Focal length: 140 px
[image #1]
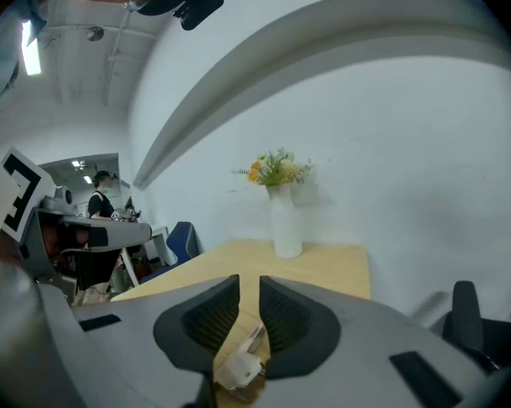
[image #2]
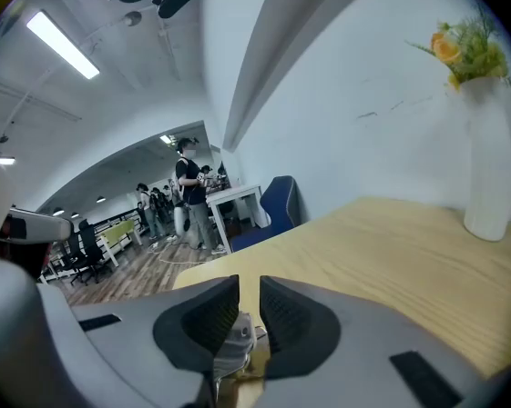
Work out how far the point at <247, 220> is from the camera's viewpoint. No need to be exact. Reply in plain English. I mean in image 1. The camera sees the point at <247, 220> at a depth of 662 millimeters.
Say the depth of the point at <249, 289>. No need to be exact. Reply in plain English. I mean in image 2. The point at <249, 289> appears at a camera distance of 212 millimeters.
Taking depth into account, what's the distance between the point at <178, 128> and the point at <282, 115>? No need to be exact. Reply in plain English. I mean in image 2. distance from the point at <178, 128> to the point at <282, 115> is roughly 2339 millimeters
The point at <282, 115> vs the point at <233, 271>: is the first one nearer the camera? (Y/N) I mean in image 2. N
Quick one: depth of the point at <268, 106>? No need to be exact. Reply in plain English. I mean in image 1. Looking through the camera, the point at <268, 106> is about 482 millimeters away.
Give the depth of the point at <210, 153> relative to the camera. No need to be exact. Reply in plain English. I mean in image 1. Looking through the camera, the point at <210, 153> is about 729 millimeters away.
